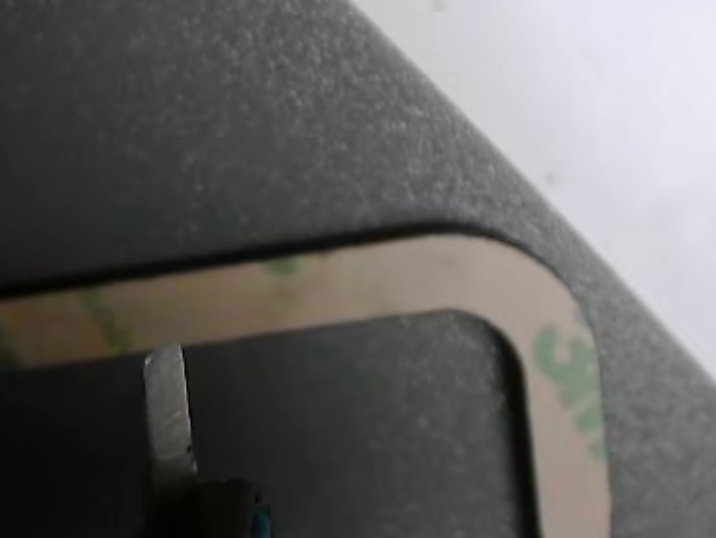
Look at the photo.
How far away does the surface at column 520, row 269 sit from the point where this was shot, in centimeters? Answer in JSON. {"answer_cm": 18.5}
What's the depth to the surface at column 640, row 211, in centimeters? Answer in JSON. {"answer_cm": 19.3}
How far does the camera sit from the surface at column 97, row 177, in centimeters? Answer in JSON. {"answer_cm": 18.4}
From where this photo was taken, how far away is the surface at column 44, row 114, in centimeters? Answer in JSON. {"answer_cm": 18.2}
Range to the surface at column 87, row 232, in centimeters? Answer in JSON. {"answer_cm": 18.6}
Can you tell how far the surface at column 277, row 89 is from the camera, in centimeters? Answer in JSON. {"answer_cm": 18.3}
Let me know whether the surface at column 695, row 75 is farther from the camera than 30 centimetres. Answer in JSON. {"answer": false}
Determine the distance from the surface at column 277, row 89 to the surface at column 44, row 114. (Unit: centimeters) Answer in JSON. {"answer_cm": 3.3}
